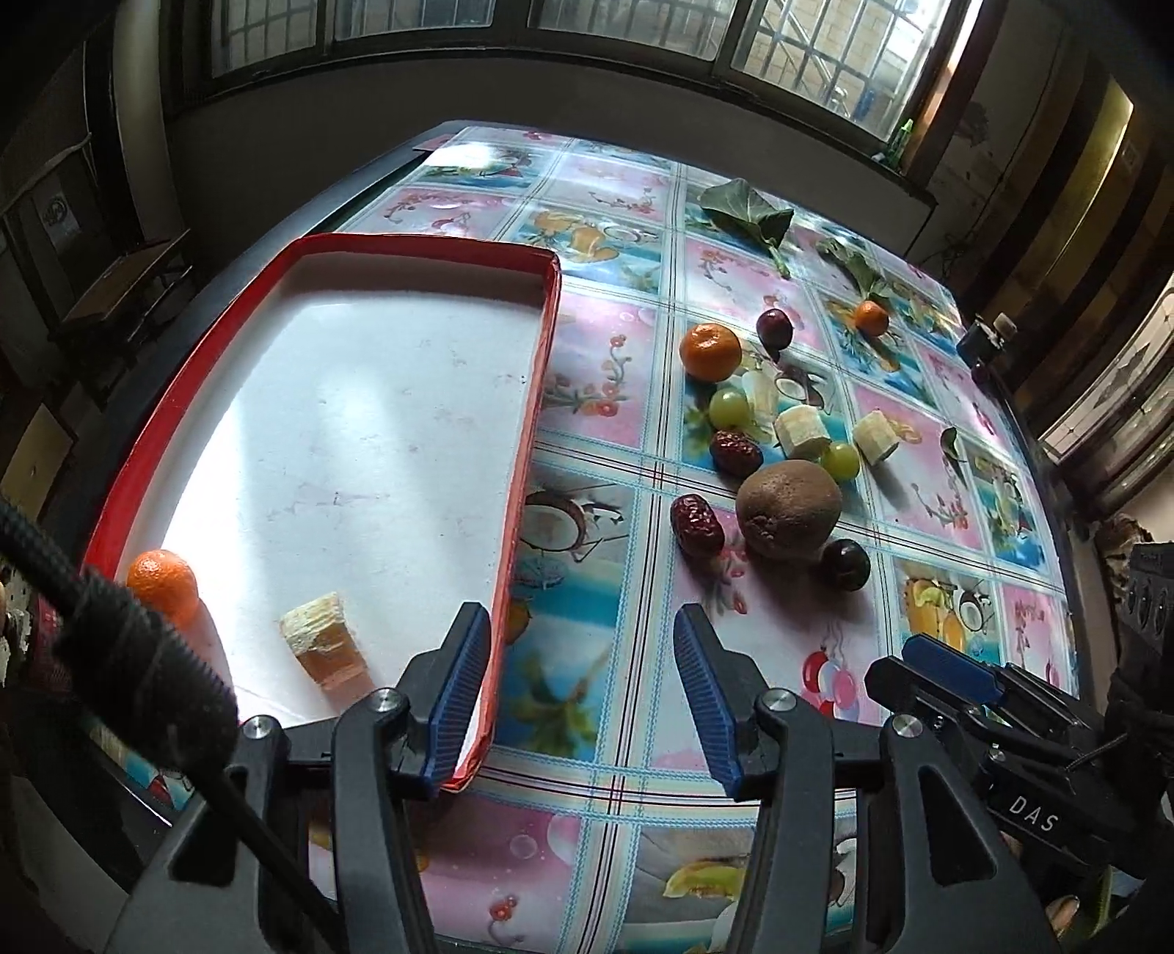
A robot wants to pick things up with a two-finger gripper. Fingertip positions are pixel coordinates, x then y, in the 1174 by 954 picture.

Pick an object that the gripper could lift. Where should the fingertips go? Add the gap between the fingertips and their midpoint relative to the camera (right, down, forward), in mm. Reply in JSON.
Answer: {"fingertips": [[820, 622], [843, 520]], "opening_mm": 67, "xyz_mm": [130, 37, 206]}

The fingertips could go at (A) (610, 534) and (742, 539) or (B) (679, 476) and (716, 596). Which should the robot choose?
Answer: B

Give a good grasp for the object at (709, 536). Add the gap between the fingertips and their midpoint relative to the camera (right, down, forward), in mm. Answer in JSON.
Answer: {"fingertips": [[676, 489], [708, 580]], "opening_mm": 46, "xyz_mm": [50, 17, 202]}

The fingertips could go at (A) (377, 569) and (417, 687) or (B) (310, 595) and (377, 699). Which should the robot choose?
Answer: B

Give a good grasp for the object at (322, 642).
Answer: [[290, 674], [389, 625]]

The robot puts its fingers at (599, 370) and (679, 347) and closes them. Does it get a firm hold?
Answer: No

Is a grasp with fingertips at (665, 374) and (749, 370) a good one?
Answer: Yes

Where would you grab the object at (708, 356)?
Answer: [[662, 343], [745, 387]]

